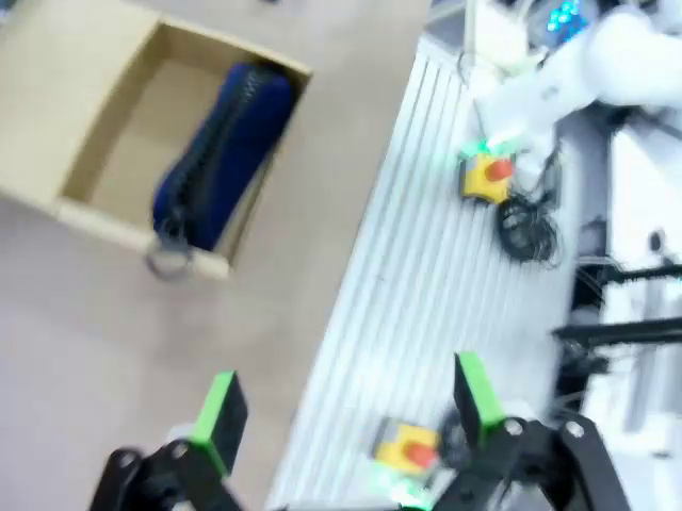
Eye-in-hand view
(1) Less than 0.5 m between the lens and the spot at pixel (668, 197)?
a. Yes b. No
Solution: b.
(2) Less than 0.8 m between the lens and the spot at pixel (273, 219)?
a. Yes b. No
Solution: a.
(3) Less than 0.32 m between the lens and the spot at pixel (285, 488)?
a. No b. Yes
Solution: a.
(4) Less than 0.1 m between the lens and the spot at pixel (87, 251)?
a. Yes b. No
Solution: b.
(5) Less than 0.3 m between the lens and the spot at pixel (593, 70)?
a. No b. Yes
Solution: a.
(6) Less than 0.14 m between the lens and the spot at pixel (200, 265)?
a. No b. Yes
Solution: a.
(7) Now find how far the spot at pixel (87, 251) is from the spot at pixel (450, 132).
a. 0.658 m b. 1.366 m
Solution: a.
